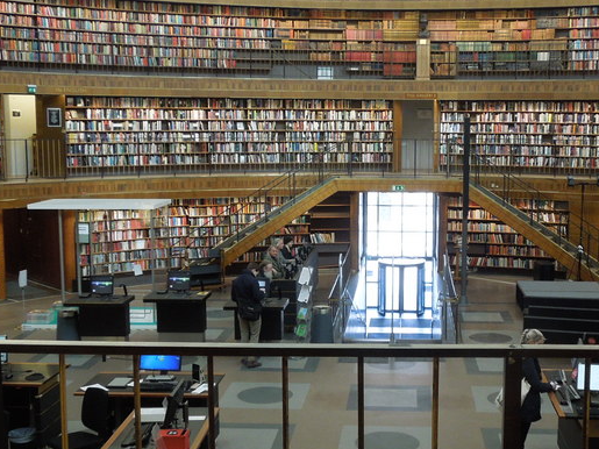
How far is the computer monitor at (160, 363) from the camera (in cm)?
674.6
